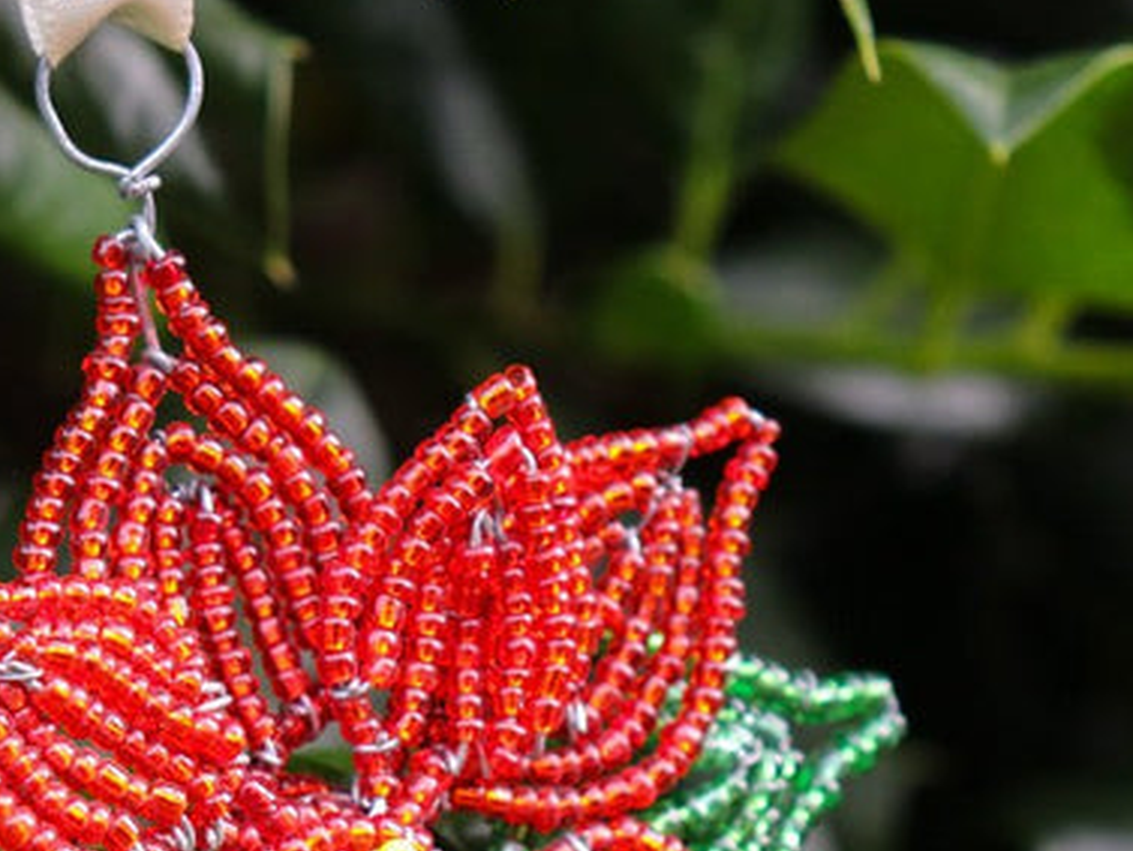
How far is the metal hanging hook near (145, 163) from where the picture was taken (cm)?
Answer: 30.9cm.
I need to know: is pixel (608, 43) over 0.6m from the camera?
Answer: No.
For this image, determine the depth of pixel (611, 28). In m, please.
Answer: 0.418m.
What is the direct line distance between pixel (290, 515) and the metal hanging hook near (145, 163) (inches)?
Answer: 1.2in.
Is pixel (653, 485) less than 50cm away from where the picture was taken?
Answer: Yes.
